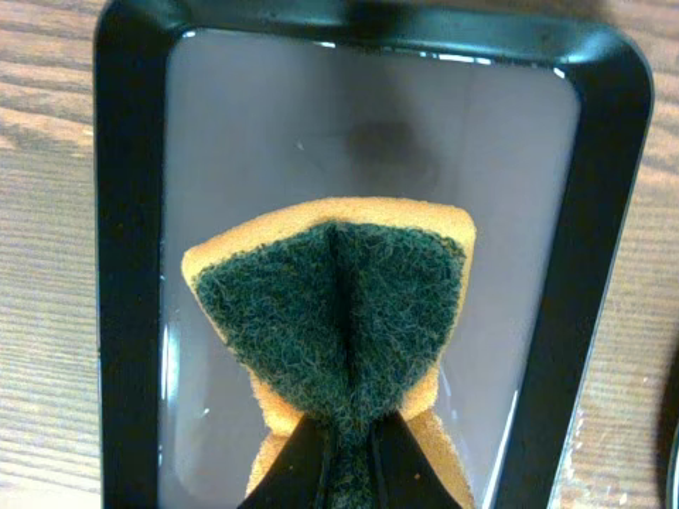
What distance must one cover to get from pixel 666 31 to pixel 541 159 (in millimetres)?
68

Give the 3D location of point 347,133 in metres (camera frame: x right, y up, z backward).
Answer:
(0.003, 0.051, -0.194)

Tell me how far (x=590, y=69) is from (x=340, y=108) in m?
0.10

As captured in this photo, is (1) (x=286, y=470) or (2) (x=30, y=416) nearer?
(1) (x=286, y=470)

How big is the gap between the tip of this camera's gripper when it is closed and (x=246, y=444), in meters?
0.16

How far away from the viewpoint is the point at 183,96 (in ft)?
0.64

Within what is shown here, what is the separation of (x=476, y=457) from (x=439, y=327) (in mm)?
170

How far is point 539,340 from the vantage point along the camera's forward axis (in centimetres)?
20.1

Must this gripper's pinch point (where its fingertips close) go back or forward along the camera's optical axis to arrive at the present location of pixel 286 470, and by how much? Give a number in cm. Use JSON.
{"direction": "back", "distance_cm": 3.2}

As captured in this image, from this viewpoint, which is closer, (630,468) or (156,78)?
(156,78)

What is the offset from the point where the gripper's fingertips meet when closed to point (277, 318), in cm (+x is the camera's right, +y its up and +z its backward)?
(-1.3, 2.2, 1.1)

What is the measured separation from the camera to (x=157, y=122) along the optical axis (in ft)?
0.64

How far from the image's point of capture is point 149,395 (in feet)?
0.72

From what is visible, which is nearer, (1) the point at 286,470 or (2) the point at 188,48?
(1) the point at 286,470

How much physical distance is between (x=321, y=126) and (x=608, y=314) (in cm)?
15.5

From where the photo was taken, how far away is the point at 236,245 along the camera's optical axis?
0.09 m

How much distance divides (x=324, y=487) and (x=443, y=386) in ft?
0.52

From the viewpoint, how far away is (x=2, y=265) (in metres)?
0.22

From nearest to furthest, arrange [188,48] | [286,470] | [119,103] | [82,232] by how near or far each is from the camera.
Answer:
[286,470] → [119,103] → [188,48] → [82,232]

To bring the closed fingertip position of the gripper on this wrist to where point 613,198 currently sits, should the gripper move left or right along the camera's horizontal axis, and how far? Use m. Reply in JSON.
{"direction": "right", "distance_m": 0.096}

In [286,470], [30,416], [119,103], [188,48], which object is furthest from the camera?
[30,416]

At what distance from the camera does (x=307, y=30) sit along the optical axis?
0.18m

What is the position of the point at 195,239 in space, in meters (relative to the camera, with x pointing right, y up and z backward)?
(-0.065, 0.007, -0.209)

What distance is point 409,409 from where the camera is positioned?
8.7 centimetres

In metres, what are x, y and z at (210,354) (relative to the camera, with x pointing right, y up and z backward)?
(-0.062, -0.048, -0.223)

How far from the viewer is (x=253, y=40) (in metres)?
0.19

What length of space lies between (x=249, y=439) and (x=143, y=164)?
0.14 meters
